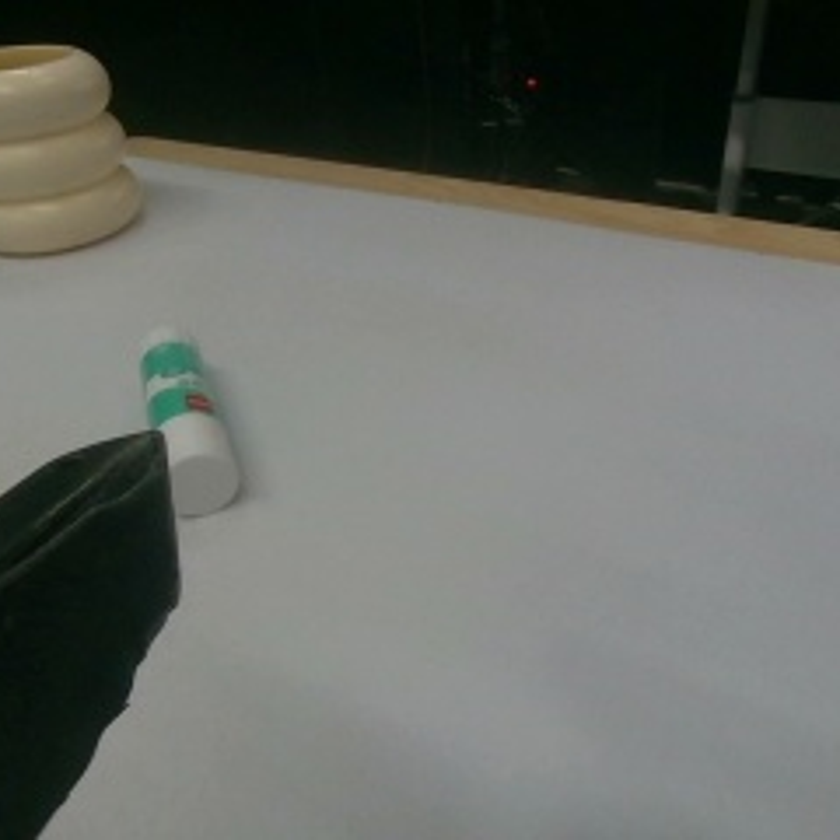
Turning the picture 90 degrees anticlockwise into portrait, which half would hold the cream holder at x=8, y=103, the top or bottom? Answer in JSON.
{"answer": "bottom"}

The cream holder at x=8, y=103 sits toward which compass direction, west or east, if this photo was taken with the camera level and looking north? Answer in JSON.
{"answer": "west"}

